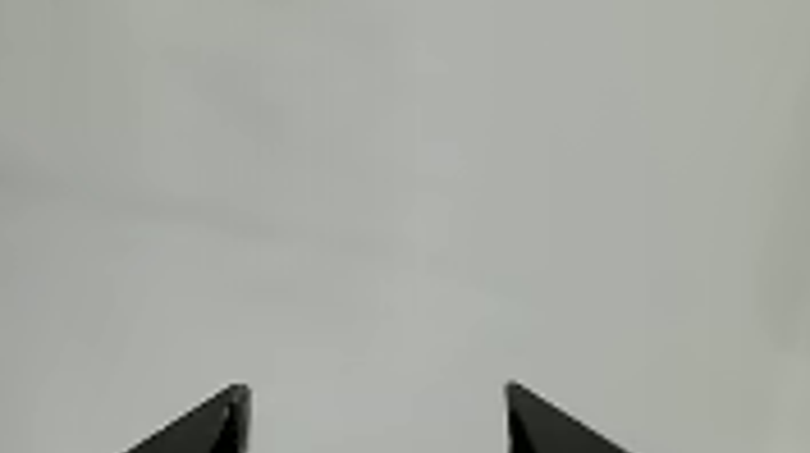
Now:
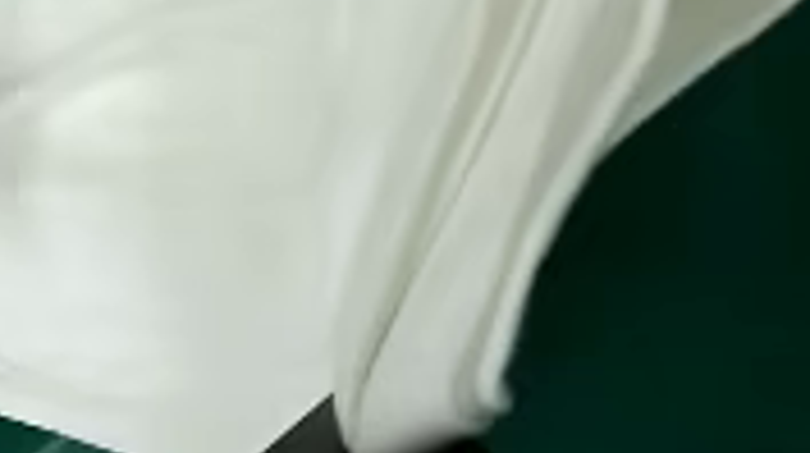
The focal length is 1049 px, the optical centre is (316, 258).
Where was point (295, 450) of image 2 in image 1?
on the gripper
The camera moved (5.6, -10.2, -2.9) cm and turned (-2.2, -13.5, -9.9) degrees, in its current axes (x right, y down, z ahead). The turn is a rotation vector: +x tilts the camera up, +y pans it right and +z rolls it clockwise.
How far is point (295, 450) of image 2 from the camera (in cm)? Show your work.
Match in image 1: it moves with the camera, so can't triangulate
Depth ≈ 13.8 cm
